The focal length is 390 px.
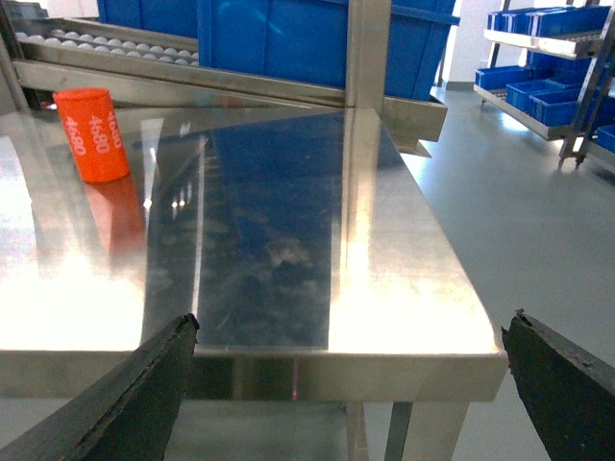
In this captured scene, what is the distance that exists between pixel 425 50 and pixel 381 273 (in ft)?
1.970

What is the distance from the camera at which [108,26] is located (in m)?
1.081

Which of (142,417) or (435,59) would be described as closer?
(142,417)

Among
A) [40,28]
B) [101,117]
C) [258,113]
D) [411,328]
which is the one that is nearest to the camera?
[411,328]

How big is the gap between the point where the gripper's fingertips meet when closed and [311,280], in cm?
15.0

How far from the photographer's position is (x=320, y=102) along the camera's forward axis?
714 millimetres

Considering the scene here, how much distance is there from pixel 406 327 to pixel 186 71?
0.661 m

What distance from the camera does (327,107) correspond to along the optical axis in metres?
0.699

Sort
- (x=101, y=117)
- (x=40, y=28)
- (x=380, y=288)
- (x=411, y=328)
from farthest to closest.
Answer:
(x=40, y=28) → (x=101, y=117) → (x=380, y=288) → (x=411, y=328)

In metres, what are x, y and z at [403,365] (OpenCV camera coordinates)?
(0.047, 0.067, 0.203)

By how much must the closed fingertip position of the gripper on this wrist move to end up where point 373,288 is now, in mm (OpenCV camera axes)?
(28, 9, 142)

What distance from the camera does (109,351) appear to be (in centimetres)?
20.1

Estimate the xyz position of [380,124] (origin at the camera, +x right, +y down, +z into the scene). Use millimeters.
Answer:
(101, -175, 591)

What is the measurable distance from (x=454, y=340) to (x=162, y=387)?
0.534 feet

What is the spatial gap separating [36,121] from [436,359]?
0.678m

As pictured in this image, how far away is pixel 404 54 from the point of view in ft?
2.321

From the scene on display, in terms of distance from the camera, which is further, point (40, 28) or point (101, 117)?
point (40, 28)

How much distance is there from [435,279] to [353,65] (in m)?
0.503

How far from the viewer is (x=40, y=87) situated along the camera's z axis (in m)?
0.673

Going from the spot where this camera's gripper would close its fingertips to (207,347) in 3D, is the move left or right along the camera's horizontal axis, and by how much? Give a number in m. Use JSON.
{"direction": "left", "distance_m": 0.065}

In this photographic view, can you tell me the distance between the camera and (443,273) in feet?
0.842

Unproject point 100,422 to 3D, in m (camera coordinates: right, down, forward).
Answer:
(-0.037, 0.032, 0.066)

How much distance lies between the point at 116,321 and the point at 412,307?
171 millimetres

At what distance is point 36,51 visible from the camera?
2.249 ft

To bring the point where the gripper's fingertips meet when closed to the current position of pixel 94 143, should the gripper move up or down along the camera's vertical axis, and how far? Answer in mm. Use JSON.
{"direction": "up", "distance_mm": 114}

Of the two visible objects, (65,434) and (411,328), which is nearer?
(65,434)

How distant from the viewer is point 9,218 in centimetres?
32.1
